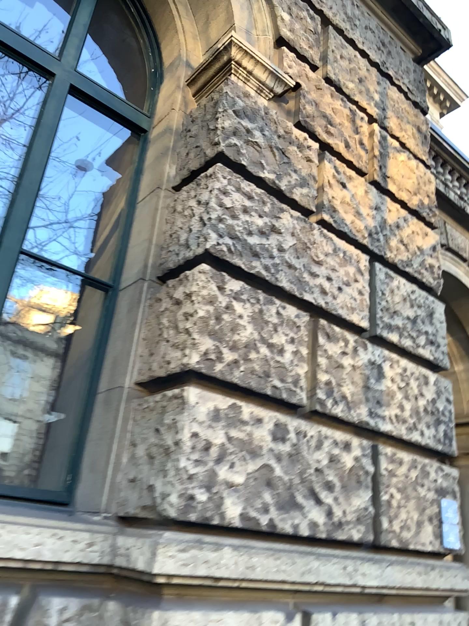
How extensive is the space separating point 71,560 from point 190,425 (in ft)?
1.88

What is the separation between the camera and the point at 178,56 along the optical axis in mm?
3000

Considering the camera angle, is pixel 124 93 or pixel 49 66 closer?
pixel 49 66

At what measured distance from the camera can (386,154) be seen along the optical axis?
343 centimetres

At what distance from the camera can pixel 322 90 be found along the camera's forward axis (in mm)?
3135

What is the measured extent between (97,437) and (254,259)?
1.00 meters

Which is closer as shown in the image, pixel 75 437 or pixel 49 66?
pixel 75 437

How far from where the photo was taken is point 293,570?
6.23 ft

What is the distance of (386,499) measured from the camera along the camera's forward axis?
8.08ft

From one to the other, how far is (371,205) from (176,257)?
1.43 metres

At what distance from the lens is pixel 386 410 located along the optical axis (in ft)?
8.74

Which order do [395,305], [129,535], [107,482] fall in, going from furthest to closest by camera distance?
1. [395,305]
2. [107,482]
3. [129,535]

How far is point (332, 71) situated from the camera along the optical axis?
326 centimetres

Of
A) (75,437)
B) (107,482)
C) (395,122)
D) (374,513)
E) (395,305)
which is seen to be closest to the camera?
(107,482)

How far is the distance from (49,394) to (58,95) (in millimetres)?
1451

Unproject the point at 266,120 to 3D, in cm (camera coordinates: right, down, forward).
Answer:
(17, -94, 264)

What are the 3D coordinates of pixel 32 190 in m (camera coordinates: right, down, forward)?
(-0.91, -0.52, 2.36)

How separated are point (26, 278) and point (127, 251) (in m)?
0.50

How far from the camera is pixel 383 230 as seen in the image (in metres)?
3.14

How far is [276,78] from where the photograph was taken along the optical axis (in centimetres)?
283

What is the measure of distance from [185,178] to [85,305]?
1352 mm

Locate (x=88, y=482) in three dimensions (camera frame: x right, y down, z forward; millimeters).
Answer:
(-583, 701, 2090)
